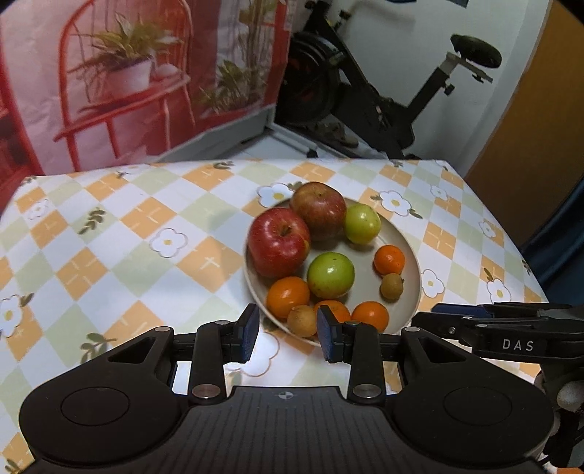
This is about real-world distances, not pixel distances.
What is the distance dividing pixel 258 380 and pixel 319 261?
12.2 centimetres

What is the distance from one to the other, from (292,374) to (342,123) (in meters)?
1.24

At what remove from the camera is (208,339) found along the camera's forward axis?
0.295 feet

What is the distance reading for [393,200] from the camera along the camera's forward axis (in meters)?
0.40

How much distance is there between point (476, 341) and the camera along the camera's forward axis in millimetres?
132

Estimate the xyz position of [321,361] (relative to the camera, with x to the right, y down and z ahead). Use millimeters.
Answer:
(32, 108, 239)

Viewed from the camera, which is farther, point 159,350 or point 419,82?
point 419,82

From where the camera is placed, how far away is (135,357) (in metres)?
0.08

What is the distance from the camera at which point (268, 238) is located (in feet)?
0.80

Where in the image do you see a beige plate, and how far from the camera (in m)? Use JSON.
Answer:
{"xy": [411, 255], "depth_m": 0.300}

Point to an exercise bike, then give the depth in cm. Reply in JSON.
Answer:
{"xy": [383, 109], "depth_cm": 86.2}

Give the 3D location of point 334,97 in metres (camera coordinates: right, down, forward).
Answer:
(0.221, -0.690, 1.119)

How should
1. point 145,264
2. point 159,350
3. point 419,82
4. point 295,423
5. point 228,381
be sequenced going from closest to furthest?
1. point 295,423
2. point 159,350
3. point 228,381
4. point 145,264
5. point 419,82

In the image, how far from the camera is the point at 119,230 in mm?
290

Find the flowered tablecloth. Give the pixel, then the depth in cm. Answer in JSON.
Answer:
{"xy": [128, 255], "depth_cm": 27.3}

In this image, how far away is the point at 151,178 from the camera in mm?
356

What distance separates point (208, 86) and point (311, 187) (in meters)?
0.77

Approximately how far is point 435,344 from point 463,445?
51 mm

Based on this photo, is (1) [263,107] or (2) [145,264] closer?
(2) [145,264]

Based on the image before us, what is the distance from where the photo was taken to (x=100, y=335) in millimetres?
213
